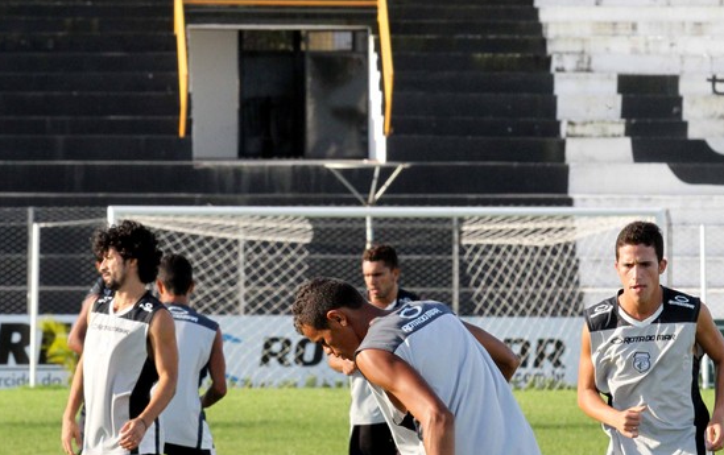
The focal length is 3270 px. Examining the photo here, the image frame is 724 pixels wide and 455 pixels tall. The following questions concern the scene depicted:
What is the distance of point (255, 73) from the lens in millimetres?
53341

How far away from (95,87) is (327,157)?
500 centimetres

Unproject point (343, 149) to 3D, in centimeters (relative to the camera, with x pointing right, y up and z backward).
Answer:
(-29, 123, -5153)

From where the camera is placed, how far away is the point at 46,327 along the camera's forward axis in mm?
37018

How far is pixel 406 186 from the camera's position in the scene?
43.9 meters

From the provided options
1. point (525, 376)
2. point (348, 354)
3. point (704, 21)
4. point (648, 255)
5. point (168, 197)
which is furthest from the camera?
point (704, 21)

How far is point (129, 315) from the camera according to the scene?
44.3 ft

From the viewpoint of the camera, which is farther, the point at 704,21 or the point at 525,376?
the point at 704,21

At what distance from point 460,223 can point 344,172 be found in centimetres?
420

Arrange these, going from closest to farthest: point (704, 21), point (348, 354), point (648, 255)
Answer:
point (348, 354), point (648, 255), point (704, 21)

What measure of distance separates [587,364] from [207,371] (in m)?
4.61

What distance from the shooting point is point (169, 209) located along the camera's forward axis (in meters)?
32.6

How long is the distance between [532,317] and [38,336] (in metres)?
5.84

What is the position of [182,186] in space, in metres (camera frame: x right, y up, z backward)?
(-2.42, 0.55, -44.02)

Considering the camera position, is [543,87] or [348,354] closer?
[348,354]

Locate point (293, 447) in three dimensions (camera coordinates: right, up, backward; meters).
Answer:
(-0.54, -1.72, -25.51)

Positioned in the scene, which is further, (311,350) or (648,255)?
(311,350)

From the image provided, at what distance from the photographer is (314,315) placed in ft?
30.7

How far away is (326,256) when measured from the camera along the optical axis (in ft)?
129

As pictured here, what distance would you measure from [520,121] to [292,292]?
856cm

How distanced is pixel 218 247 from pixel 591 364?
25.8 metres

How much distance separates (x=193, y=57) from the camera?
52775 millimetres

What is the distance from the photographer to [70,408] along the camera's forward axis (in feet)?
46.1
